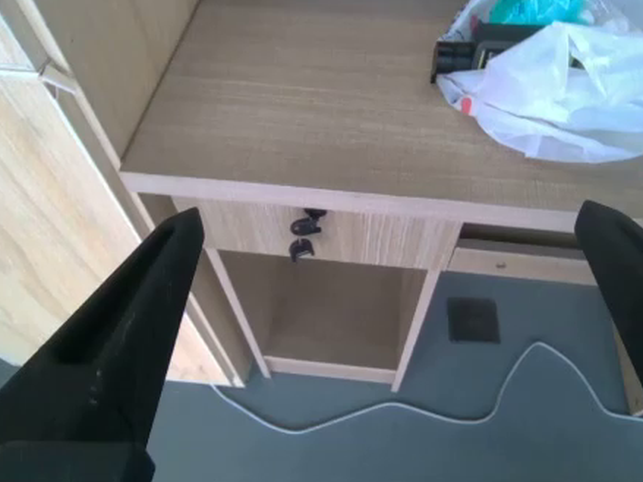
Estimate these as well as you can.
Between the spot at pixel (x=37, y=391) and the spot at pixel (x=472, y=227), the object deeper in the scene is the spot at pixel (x=472, y=227).
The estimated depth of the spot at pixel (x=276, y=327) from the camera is 905 mm.
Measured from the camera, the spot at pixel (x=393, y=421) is 903 mm away.
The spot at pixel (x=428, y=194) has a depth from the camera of 394 mm.
